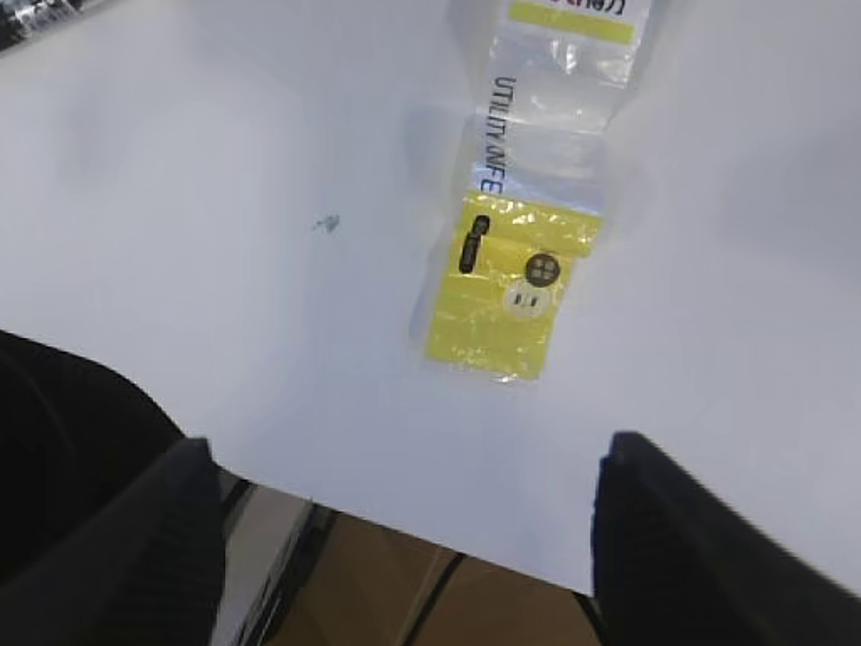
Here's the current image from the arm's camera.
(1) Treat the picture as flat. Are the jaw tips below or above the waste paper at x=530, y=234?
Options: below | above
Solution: below
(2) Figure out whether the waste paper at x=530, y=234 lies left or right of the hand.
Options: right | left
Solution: right
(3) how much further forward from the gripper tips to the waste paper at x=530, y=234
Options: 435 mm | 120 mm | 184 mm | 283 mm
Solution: 120 mm
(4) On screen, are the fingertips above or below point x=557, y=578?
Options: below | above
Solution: above
